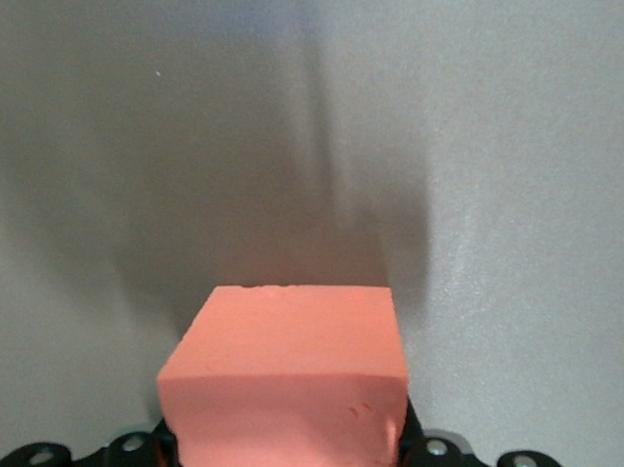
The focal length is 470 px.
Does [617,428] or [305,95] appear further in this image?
[617,428]

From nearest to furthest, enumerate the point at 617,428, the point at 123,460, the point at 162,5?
the point at 123,460 → the point at 162,5 → the point at 617,428

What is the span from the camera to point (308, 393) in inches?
4.30

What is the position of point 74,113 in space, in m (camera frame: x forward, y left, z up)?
(0.158, 0.078, 0.040)

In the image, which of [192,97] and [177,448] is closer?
[177,448]

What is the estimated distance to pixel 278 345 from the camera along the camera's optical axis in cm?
12.2

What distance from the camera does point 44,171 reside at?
0.164 m

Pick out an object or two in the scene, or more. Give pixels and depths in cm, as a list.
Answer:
- orange block (288, 411): 11.0 cm

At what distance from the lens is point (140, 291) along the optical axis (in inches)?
6.83

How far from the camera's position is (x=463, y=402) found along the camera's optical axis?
17.6cm

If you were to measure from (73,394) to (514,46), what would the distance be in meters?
0.203

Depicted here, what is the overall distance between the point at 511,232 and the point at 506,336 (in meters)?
0.039

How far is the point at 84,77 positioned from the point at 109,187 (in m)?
0.036

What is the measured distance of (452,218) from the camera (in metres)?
0.157

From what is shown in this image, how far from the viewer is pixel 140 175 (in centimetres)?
16.2

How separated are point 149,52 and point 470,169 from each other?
0.359ft

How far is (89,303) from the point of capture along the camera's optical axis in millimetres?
176

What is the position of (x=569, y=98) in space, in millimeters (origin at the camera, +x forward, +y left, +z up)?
(144, -81, 42)
